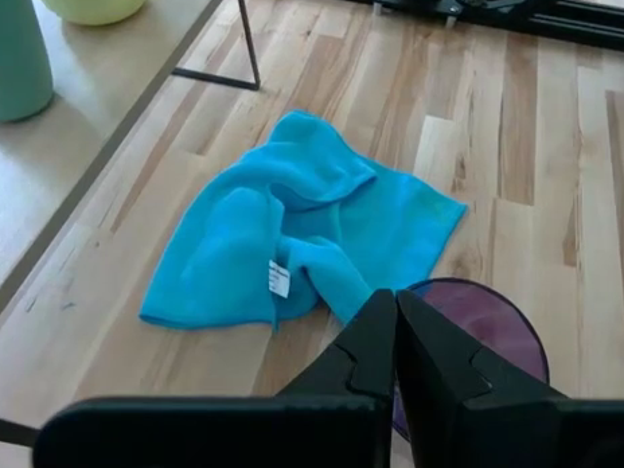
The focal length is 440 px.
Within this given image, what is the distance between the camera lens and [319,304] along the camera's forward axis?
39.3cm

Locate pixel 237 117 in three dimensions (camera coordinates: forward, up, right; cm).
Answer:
(51.8, 13.5, -8.5)

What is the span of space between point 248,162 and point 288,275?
147mm

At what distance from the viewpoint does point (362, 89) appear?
53.8cm

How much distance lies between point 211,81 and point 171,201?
180mm

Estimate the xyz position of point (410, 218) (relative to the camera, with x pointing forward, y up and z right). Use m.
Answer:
(0.431, 0.016, 0.100)

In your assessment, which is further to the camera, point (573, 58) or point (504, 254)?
point (573, 58)

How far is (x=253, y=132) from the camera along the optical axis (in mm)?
505

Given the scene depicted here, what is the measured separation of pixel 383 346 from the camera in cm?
7.2

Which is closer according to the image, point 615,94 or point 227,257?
point 227,257

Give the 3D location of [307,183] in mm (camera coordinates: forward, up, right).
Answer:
(432, 49, -4)

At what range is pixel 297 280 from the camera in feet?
1.171

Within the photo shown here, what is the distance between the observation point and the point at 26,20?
0.280 m

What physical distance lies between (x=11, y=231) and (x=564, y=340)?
0.421 m

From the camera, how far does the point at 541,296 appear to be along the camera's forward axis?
0.387m

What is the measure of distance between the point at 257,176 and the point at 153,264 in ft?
0.413

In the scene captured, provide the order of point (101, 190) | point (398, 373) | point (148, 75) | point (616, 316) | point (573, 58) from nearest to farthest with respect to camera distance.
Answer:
point (398, 373)
point (148, 75)
point (616, 316)
point (101, 190)
point (573, 58)

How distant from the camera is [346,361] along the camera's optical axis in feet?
0.222

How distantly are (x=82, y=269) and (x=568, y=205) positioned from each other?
488mm

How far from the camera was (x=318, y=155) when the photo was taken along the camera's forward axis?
459mm

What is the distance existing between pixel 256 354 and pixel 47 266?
8.41 inches

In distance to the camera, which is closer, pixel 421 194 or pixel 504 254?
pixel 504 254

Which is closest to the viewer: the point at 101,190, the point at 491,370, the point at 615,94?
the point at 491,370
